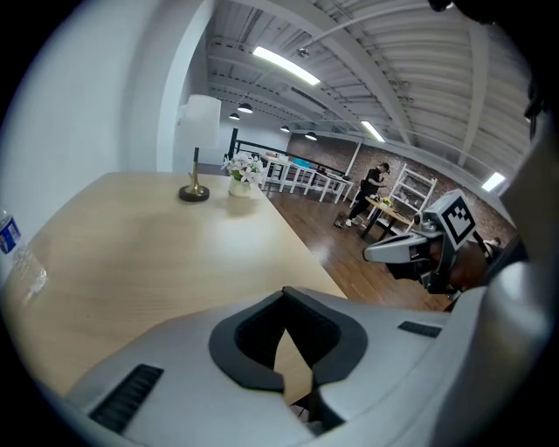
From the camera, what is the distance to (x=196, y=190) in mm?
472

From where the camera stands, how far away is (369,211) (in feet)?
13.752

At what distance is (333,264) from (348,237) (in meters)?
1.002

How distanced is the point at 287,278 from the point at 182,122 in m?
0.572

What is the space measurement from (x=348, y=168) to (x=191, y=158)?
563.5cm

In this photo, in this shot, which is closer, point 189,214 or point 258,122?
point 189,214

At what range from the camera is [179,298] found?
0.604ft

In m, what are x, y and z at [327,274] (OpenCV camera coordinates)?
(0.132, 0.153, 0.351)

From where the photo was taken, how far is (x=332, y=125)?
493.7cm

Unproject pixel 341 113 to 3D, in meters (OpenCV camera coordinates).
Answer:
(2.083, -3.758, 3.552)

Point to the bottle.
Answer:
(10,237)

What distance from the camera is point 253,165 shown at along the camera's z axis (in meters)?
0.554

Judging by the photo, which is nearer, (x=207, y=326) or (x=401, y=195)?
(x=207, y=326)

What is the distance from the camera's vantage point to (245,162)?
1.778 ft

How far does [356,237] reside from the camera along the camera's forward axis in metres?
2.455

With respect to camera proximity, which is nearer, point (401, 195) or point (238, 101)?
point (401, 195)

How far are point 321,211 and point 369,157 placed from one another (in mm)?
3713

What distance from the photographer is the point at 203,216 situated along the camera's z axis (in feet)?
1.335
